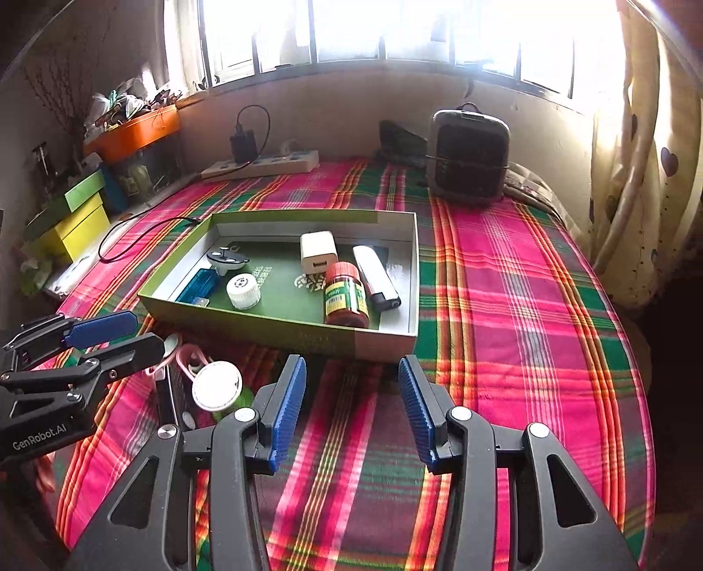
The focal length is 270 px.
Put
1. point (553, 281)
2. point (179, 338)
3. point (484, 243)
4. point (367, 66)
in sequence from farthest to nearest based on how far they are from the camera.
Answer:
point (367, 66), point (484, 243), point (553, 281), point (179, 338)

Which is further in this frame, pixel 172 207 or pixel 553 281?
pixel 172 207

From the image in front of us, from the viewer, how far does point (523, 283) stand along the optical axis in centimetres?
23.1

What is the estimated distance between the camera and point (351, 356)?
0.599 ft

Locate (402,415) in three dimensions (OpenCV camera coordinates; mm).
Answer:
(33, 75, 155)

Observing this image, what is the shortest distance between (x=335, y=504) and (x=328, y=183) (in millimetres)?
422

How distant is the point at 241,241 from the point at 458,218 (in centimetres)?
27.1

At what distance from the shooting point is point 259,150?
1.785 feet

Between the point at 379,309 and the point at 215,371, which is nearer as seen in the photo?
the point at 215,371

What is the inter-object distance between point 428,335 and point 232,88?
659mm

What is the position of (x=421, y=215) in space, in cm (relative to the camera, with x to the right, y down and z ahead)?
(9.2, -10.1, 32.7)

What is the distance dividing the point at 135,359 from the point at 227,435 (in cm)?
9.0

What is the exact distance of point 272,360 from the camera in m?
0.188

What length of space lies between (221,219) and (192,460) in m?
0.297

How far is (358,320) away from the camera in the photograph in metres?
0.177

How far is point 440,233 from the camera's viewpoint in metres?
0.295

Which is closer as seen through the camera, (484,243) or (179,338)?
(179,338)

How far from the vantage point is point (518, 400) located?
15.0 centimetres

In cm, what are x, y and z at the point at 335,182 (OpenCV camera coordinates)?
(-2.3, -18.7, 42.1)

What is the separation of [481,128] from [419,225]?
0.549 ft

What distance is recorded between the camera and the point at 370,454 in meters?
0.138

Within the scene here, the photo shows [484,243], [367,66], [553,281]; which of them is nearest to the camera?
[553,281]

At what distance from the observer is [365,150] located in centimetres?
51.6
